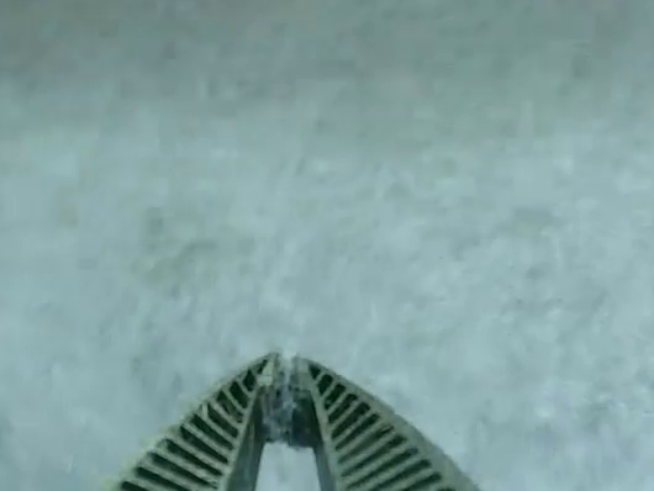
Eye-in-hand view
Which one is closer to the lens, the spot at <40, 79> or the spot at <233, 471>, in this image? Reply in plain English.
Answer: Between the spot at <233, 471> and the spot at <40, 79>, the nearer to the camera turns out to be the spot at <233, 471>.
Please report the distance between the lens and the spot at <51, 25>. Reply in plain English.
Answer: The range from the camera to the spot at <51, 25> is 34.2 cm.
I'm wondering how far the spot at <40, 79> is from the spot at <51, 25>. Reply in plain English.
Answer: As the crow flies, the spot at <51, 25> to the spot at <40, 79> is 4.4 cm.
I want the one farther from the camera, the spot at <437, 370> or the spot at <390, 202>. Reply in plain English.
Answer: When the spot at <437, 370> and the spot at <390, 202> are compared by camera distance, the farther is the spot at <390, 202>.
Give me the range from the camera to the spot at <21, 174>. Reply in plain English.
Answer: The camera's distance to the spot at <21, 174> comes out to 29.2 cm.
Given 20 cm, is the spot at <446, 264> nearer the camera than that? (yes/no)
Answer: No
